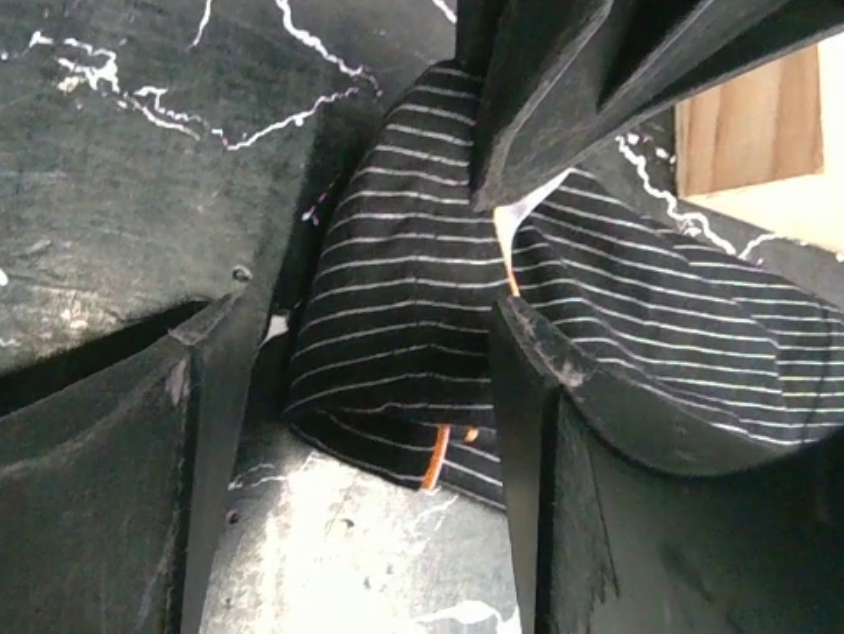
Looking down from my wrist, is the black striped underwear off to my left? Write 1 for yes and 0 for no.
0
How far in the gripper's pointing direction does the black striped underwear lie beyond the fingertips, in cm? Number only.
4.2
